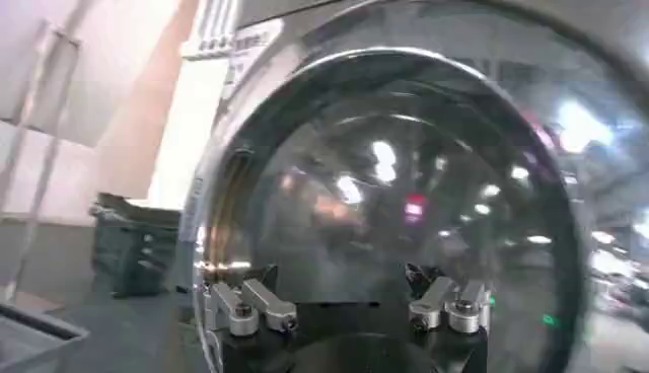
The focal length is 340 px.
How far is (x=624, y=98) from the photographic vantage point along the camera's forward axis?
263 mm

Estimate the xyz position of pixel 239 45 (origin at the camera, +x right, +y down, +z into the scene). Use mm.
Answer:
(-154, -257, 580)

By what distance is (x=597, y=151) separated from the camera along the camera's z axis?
10.60 inches

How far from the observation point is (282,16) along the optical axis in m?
0.518

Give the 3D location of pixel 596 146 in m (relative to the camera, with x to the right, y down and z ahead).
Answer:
(0.218, -0.038, 0.270)

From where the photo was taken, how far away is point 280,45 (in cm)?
51.0

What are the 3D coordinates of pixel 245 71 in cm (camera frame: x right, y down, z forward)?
(-13.7, -20.1, 55.4)

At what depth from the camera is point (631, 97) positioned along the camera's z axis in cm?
26.0

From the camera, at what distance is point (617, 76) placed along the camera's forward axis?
0.872 ft

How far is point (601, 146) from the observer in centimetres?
26.8

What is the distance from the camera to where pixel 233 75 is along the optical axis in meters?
0.575

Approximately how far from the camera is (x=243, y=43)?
0.575 metres
